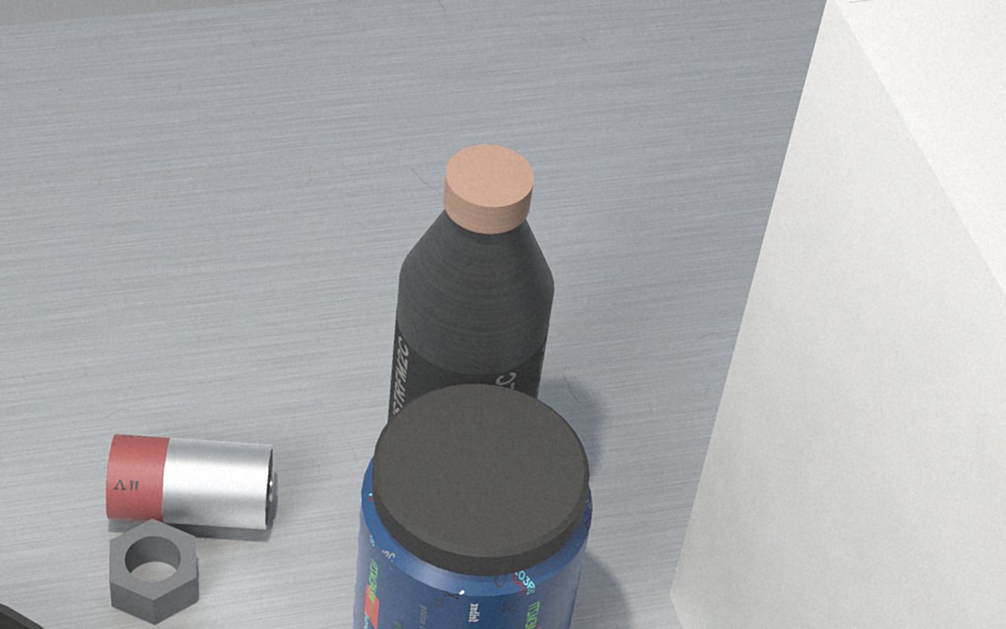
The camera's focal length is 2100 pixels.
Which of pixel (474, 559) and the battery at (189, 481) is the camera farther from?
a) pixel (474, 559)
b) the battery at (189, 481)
b

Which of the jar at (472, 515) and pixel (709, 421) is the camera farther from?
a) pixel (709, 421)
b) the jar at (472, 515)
a

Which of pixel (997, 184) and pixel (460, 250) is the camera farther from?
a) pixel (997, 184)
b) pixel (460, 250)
b

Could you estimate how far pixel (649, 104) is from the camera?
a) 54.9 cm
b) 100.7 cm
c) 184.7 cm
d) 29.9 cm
b

